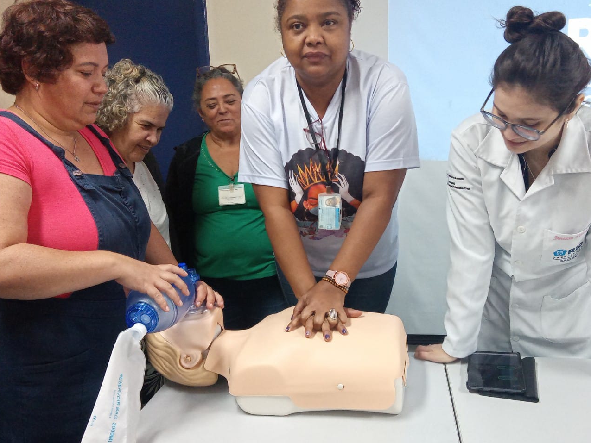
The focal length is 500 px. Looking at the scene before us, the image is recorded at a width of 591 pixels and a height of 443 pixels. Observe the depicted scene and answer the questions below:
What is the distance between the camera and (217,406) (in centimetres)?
118

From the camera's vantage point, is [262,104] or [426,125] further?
[426,125]

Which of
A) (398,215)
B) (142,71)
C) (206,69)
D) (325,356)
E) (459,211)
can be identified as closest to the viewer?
(325,356)

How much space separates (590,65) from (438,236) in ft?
5.06

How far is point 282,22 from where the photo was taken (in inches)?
53.3

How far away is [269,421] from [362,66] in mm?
991

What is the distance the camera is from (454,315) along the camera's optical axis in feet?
4.32

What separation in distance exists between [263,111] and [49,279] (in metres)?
0.76

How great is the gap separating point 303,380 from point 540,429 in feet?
1.66

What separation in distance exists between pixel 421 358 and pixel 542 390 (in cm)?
31

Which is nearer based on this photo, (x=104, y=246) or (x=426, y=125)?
(x=104, y=246)

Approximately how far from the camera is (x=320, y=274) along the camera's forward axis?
163 centimetres

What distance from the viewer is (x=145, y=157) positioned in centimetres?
209

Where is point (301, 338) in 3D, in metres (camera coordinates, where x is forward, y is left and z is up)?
(1.13, -0.02, -0.27)

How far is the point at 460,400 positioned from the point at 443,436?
156mm

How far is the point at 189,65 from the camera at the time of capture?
2940 mm

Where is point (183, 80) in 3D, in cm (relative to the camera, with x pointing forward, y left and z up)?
(297, 66, 83)

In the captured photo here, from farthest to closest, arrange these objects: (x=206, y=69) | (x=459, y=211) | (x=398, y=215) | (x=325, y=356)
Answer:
(x=398, y=215), (x=206, y=69), (x=459, y=211), (x=325, y=356)

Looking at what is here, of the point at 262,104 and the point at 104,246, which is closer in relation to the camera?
the point at 104,246

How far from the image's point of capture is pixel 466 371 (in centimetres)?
128

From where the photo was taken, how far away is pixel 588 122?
123 centimetres

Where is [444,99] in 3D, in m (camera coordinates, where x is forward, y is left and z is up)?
(2.50, -0.74, 0.61)

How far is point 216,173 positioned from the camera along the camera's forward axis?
199 centimetres
